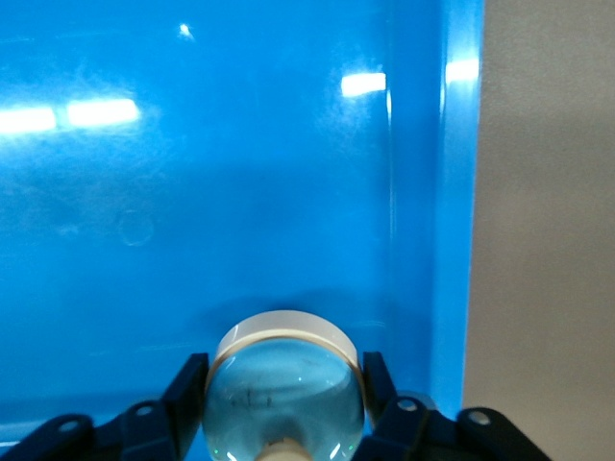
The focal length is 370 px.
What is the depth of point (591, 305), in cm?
18.7
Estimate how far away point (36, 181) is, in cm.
16.0
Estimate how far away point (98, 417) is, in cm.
19.0
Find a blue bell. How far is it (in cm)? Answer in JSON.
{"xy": [284, 398], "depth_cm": 11.8}
